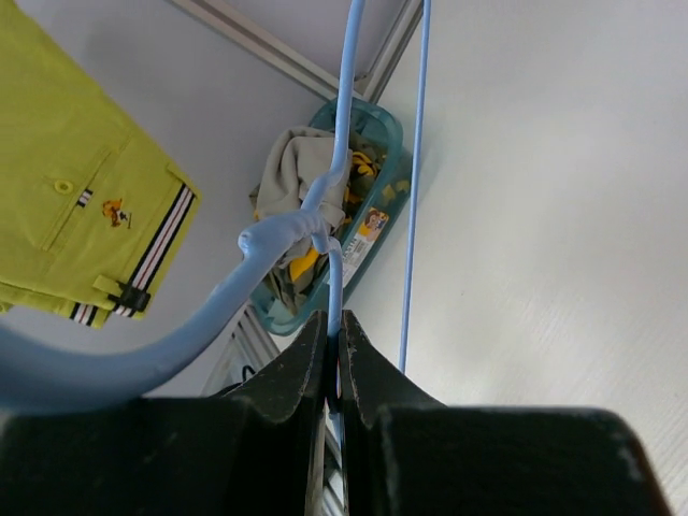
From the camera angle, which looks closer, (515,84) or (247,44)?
(515,84)

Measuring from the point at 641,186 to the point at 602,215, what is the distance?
0.040 meters

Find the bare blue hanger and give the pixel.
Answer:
[282, 231]

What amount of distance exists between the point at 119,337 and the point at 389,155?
592 millimetres

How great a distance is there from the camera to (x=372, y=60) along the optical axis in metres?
0.747

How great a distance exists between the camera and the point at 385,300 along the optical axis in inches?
23.16

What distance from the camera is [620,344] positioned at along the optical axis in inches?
14.25

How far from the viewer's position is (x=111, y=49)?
0.568 meters

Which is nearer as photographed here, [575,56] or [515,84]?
[575,56]

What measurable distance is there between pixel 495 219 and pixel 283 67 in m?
0.400

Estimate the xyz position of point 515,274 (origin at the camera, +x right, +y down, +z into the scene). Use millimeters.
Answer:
(185, 14, 453)

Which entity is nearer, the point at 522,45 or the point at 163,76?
the point at 522,45

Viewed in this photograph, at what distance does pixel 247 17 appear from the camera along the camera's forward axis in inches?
23.59

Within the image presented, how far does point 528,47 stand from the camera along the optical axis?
519 mm

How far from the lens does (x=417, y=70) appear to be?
26.40 inches

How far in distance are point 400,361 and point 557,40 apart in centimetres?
43.1

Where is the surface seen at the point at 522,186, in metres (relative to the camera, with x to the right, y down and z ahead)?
(0.203, -0.085, 0.475)

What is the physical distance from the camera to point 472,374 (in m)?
0.460
